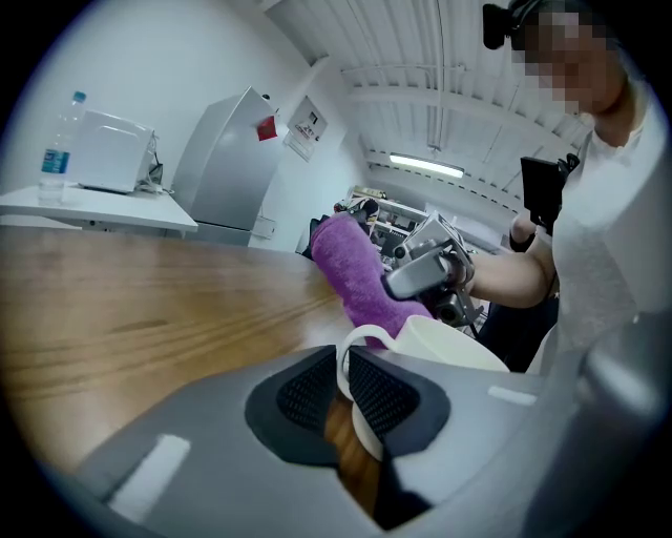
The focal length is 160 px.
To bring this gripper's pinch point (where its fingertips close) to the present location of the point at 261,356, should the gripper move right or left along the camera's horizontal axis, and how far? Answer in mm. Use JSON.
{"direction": "left", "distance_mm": 82}

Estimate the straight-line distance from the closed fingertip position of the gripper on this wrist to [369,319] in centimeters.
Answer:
2.2

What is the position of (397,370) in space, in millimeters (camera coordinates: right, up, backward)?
(28, -51, -67)

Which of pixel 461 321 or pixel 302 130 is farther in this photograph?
pixel 302 130

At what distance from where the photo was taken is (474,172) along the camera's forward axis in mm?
2109

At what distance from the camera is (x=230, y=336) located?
13.3 cm

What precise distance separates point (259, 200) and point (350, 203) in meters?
0.707

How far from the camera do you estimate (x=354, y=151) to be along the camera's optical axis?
102.40 inches

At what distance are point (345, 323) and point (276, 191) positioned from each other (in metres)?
1.739

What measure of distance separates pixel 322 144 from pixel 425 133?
1682 millimetres

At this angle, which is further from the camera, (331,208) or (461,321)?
(331,208)

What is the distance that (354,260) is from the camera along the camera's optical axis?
0.408 feet

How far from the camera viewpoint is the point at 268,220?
1630mm

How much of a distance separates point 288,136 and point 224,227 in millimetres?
854

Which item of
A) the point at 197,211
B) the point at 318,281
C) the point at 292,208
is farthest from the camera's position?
the point at 292,208

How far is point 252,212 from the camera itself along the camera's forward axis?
3.539 ft

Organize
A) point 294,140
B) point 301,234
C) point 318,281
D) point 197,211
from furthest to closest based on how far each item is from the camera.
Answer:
point 301,234 → point 294,140 → point 197,211 → point 318,281

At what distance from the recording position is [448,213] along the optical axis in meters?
2.949

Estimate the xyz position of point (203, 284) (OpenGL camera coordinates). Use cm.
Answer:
(-19.6, -2.4, -18.6)

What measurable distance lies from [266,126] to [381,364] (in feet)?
4.333

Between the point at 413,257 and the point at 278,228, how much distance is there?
188.2 centimetres

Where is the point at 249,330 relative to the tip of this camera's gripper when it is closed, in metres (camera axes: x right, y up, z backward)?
(-0.108, -0.017, -0.045)

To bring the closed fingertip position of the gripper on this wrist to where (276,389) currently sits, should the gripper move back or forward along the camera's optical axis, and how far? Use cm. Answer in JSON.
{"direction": "back", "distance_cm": 5.6}

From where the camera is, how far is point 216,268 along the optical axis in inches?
9.73

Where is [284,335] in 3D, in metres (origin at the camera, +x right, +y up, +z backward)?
(-0.066, -0.081, -0.174)

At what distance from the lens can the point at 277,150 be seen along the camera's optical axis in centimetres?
98.5
